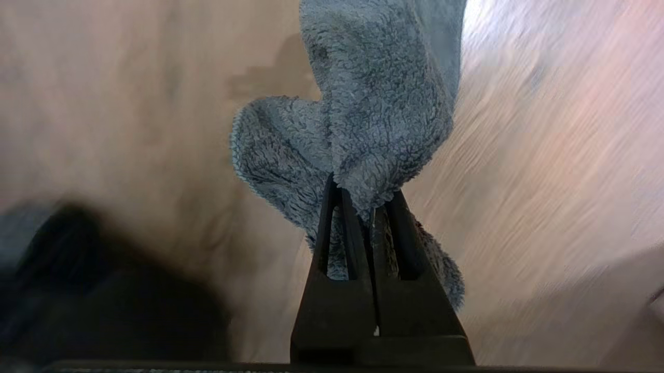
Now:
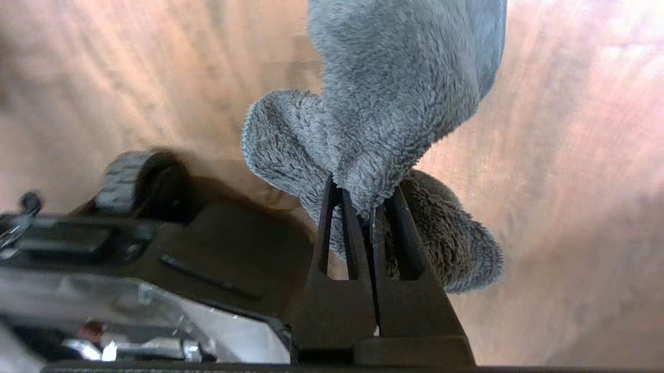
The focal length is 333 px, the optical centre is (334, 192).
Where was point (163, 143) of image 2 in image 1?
[75, 196]
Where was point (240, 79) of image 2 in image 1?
[181, 150]
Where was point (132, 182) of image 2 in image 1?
[27, 241]
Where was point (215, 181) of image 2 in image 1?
[128, 241]
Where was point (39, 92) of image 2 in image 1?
out of view
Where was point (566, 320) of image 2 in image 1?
out of view
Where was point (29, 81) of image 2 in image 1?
out of view
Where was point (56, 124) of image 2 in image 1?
out of view
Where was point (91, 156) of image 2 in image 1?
out of view
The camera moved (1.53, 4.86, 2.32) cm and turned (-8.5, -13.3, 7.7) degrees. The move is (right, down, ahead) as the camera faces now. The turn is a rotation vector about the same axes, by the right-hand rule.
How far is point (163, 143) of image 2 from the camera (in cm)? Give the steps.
Match in image 1: (75, 196)
Lens distortion: small
Without the rotation = (75, 196) rotated by (8.5, 13.3, -7.7) degrees = (181, 175)
Parallax in y = 175 - 143 = 32 px
Pixels from centre = 175 - 192 = -17 px
Depth = (focal length * move down - pixels from centre * move ahead) / parallax = (333 * 4.86 - (-17) * 2.32) / 32 = (1618.38 - (-39.44)) / 32 = 1657.82 / 32 = 51.8 cm
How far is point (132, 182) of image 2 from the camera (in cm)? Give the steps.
Match in image 1: (27, 241)
Lens distortion: small
Without the rotation = (27, 241) rotated by (8.5, 13.3, -7.7) degrees = (154, 217)
Parallax in y = 217 - 182 = 35 px
Pixels from centre = 217 - 192 = 25 px
Depth = (focal length * move down - pixels from centre * move ahead) / parallax = (333 * 4.86 - 25 * 2.32) / 35 = (1618.38 - 58) / 35 = 1560.38 / 35 = 44.6 cm
